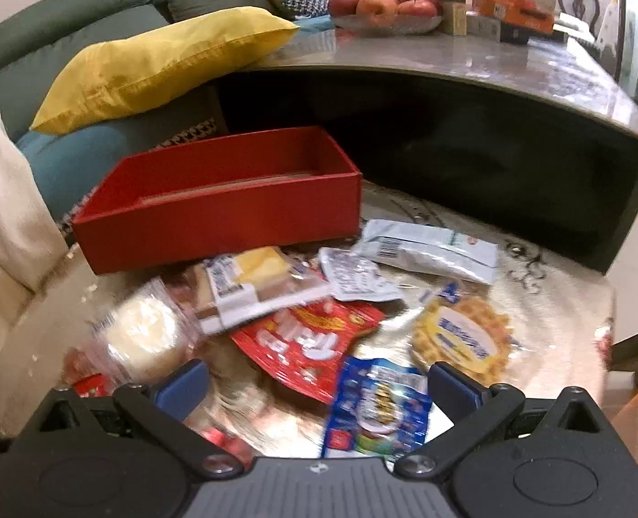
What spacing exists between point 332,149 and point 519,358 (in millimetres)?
289

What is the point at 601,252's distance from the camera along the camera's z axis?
0.289 m

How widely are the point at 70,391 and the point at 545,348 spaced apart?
0.303m

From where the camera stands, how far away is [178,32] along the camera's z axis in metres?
0.421

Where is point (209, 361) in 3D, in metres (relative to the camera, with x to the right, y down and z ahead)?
(-0.088, 0.082, 0.254)

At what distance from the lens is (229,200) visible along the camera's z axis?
0.284 meters

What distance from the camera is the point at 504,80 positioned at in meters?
0.267

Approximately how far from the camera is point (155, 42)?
36.6cm

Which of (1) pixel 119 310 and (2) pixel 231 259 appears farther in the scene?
(2) pixel 231 259

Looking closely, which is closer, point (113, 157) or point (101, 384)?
point (101, 384)

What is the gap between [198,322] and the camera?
20.9cm

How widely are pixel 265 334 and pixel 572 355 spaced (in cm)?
25.2

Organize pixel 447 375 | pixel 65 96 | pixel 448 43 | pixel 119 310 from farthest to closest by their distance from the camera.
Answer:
pixel 448 43, pixel 65 96, pixel 119 310, pixel 447 375

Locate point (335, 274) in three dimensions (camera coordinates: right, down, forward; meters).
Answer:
(0.014, 0.013, 0.280)

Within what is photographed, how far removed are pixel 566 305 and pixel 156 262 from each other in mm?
400

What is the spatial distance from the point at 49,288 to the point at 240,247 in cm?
29.5

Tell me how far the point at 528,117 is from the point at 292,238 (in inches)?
10.41

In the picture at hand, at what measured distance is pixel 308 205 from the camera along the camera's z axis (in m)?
0.305

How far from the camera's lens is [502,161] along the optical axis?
0.313 meters

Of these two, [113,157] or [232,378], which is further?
[113,157]

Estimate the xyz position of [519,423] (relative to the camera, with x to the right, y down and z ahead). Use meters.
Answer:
(0.055, 0.043, 0.071)

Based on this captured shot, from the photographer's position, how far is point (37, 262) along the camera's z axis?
12.92 inches

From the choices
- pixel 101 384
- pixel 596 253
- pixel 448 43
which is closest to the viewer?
pixel 101 384
